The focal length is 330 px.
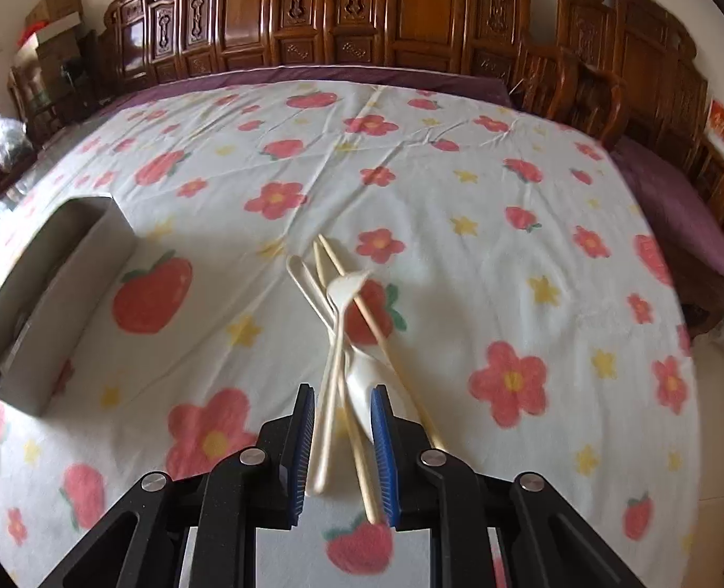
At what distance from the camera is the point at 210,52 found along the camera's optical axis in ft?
3.236

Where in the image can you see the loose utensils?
(338, 340)

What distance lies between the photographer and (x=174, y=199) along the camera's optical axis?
0.956ft

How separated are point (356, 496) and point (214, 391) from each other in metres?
0.104

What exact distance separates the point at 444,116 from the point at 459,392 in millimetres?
384

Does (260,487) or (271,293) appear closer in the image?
(260,487)

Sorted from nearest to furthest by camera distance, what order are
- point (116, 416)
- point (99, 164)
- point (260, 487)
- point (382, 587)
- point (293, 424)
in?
point (260, 487)
point (293, 424)
point (382, 587)
point (116, 416)
point (99, 164)

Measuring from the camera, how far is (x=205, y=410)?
168 millimetres

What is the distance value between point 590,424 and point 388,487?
0.171m

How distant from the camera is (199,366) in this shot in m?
0.185

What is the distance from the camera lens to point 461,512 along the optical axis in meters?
0.057

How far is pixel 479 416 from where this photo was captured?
0.168m

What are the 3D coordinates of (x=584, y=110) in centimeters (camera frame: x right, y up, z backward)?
(54.4, 45.3, -55.4)

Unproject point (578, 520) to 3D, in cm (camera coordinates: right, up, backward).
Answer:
(5.1, -5.0, -4.8)

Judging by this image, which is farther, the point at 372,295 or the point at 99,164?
the point at 99,164

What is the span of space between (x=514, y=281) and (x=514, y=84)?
0.969m

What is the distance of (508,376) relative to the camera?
0.599 ft

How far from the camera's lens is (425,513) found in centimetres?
6.3
